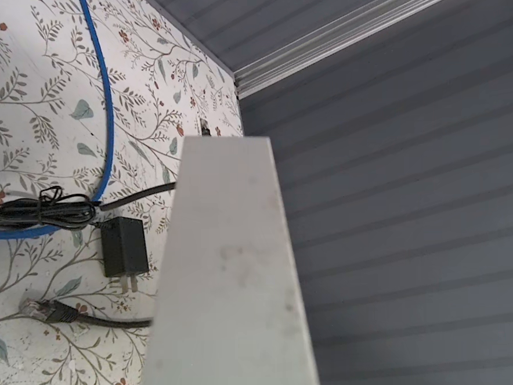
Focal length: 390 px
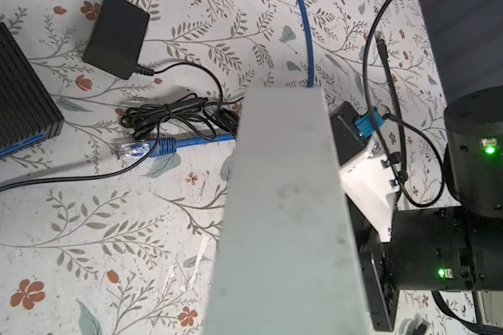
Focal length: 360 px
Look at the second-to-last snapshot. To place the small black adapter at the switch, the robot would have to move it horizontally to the right in the image.
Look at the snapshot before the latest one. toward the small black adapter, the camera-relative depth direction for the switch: farther
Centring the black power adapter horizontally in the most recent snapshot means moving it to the right.
